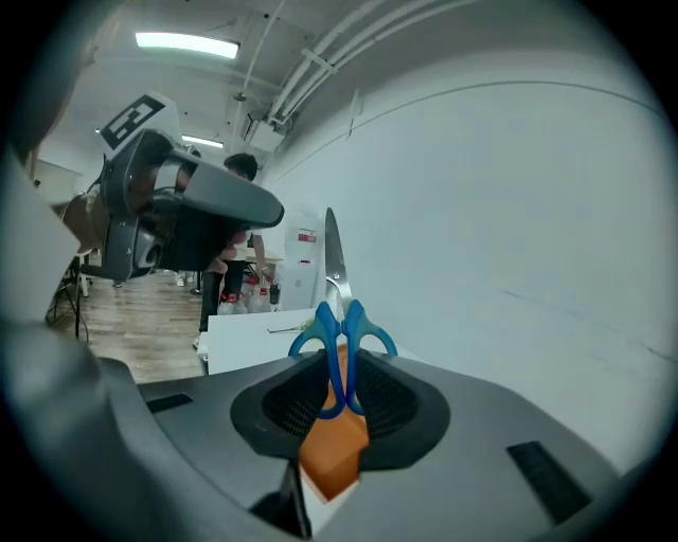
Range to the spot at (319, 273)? Approx. 55.4 inches
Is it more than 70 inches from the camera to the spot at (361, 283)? No
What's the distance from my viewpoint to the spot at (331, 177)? Approx. 53.2 inches
